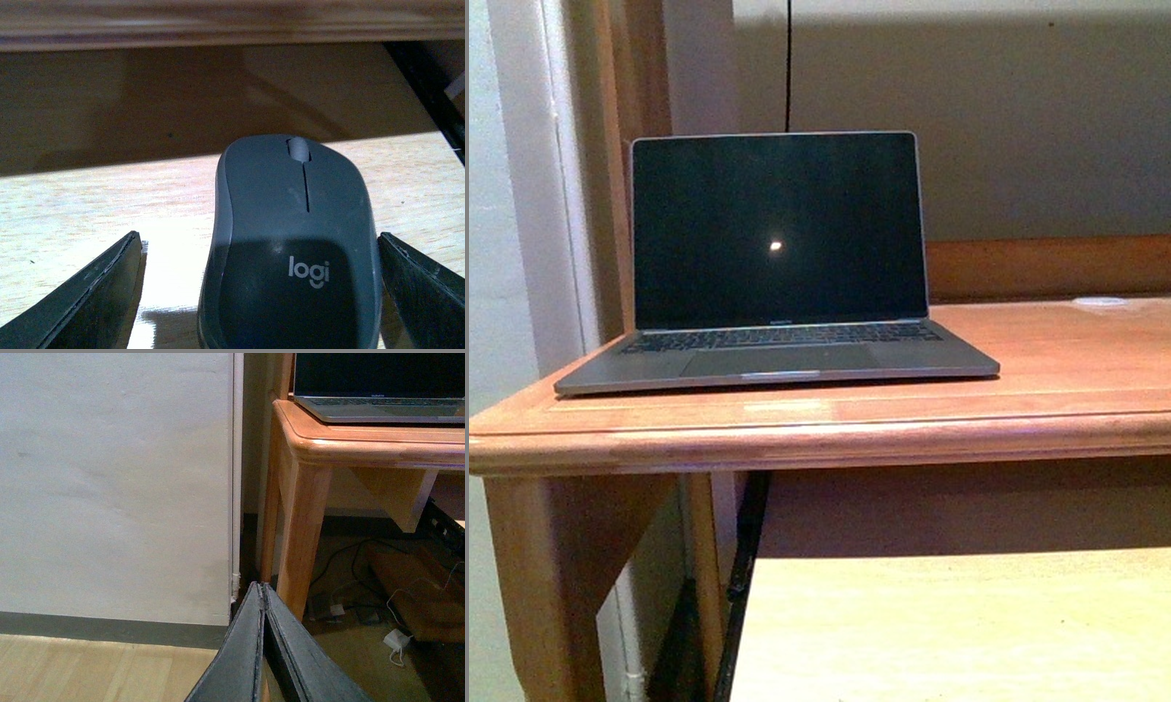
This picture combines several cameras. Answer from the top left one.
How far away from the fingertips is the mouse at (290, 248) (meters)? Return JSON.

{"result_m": 0.016}

